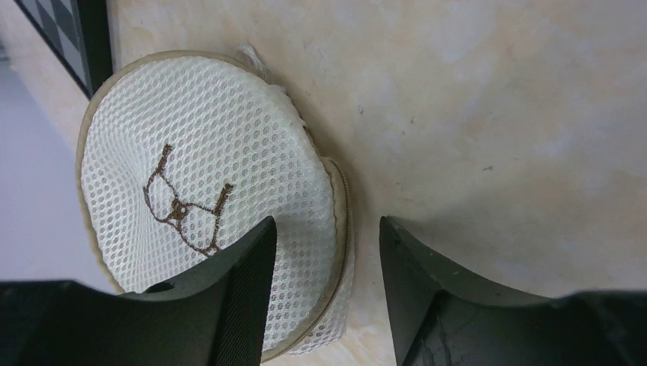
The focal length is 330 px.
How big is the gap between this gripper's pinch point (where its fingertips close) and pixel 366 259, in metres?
0.04

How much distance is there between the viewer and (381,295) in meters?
0.17

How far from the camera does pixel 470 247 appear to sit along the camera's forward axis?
0.12 meters

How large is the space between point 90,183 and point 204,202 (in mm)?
83

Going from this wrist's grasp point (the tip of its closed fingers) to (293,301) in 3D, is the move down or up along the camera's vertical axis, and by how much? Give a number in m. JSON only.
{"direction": "down", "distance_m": 0.033}

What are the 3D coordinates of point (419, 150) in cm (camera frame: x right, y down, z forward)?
(3.3, -1.2, 12.1)

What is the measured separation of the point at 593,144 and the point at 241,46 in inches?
5.77

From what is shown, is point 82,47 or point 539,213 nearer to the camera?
point 539,213

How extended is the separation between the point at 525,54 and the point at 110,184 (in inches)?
7.77

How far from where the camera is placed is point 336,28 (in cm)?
12.2

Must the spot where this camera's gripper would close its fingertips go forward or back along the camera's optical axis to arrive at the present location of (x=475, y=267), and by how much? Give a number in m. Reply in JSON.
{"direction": "back", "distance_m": 0.022}

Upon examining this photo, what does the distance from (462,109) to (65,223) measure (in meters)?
0.69

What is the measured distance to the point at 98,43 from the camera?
25.7cm

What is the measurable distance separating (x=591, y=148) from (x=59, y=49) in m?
0.39

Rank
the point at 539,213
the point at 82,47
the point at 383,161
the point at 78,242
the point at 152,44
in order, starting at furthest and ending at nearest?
1. the point at 78,242
2. the point at 82,47
3. the point at 152,44
4. the point at 383,161
5. the point at 539,213

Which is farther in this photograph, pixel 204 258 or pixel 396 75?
pixel 204 258

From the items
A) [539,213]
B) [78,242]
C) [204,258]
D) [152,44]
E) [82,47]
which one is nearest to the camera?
[539,213]

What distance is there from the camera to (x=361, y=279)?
0.592 feet

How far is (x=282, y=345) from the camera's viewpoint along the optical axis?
5.83 inches

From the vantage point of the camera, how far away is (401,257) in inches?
4.09

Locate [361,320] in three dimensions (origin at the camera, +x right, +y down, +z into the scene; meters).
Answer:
(0.020, 0.083, 0.199)

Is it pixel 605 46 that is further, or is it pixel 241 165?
pixel 241 165

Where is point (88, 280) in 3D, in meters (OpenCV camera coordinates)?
(-0.404, 0.165, 0.549)

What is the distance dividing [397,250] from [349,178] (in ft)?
0.17

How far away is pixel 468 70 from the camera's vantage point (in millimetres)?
98

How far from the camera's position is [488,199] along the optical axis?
112mm

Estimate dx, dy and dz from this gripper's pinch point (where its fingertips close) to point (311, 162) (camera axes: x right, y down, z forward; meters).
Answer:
(-0.007, -0.028, -0.015)
